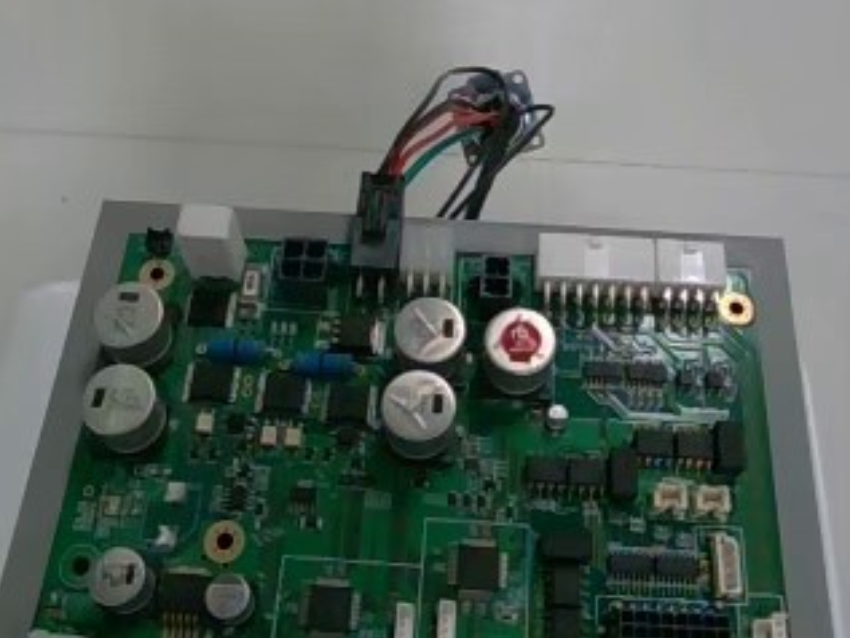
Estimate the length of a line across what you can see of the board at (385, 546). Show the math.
Real size ≈ 17.3 cm
Edge pixels: (56, 525), (781, 573)
Apparent size = √((781 − 56)² + (573 − 525)²) = 727 px
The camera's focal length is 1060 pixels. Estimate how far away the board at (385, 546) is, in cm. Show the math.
Distance = focal length × real size ÷ apparent size = 1060 × 17.3 ÷ 727 = 25.2 cm
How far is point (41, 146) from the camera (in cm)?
48.1
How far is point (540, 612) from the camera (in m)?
0.243
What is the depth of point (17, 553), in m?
0.248
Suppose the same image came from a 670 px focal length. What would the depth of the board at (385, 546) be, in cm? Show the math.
Distance = focal length × real size ÷ apparent size = 670 × 17.3 ÷ 727 = 15.9 cm
